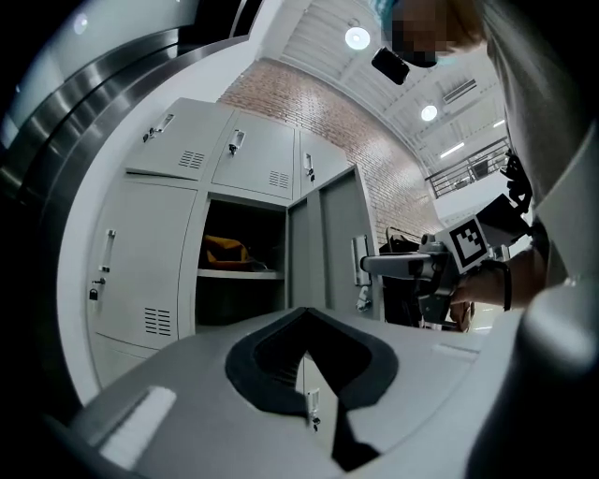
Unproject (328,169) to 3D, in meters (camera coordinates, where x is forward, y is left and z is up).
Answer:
(0.606, -0.123, 0.307)

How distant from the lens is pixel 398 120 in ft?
10.106

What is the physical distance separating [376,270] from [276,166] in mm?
469

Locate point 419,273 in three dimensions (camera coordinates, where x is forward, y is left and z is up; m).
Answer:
(0.160, -0.166, -0.052)

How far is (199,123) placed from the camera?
0.375 meters

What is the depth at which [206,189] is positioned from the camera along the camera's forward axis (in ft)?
1.139

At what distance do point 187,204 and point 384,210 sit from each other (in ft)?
5.960

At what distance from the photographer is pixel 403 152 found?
9.922 ft

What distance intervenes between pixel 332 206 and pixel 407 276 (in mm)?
219

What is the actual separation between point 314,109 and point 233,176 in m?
1.992

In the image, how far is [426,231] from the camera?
2194 mm

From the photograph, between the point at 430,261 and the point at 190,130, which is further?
the point at 190,130

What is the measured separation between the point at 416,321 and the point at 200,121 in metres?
1.606

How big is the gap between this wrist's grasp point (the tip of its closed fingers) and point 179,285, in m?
0.335

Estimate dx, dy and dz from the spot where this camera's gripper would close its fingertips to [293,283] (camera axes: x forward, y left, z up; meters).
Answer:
(0.266, 0.029, -0.075)

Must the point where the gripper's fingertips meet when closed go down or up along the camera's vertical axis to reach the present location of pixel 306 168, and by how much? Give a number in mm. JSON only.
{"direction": "up", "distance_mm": 331}

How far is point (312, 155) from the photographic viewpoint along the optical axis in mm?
586

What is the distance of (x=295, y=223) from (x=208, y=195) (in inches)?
10.63

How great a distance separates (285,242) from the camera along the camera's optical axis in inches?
16.61

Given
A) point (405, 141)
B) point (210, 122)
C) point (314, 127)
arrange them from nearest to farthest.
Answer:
point (210, 122), point (314, 127), point (405, 141)

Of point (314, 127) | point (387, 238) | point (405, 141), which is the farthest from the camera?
point (405, 141)

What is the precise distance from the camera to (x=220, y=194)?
367mm

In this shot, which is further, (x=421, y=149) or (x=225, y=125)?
(x=421, y=149)

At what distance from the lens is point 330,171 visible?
61.2cm

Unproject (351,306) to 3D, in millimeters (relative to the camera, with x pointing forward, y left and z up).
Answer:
(232, -91, -127)

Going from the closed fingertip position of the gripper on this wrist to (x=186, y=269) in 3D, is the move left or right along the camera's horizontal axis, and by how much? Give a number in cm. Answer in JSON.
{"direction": "left", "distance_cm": 28.0}

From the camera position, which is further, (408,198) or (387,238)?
(408,198)
